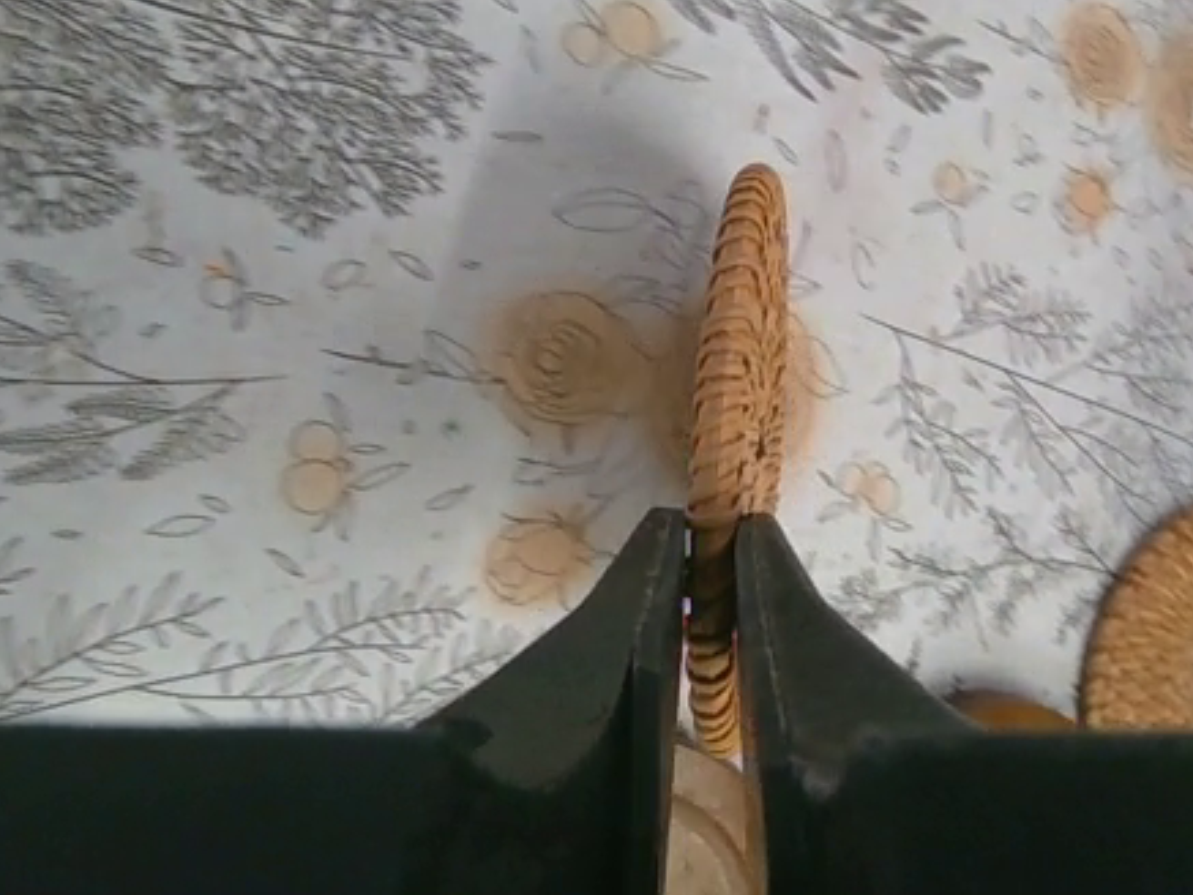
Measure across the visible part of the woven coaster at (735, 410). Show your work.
Real span ≈ 8.8 cm
Edge pixels: (719, 754), (751, 168)
Span in pixels = √((751 - 719)² + (754 - 168)²) = 587 px
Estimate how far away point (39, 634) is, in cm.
16.6
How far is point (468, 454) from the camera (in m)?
0.200
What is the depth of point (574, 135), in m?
0.207
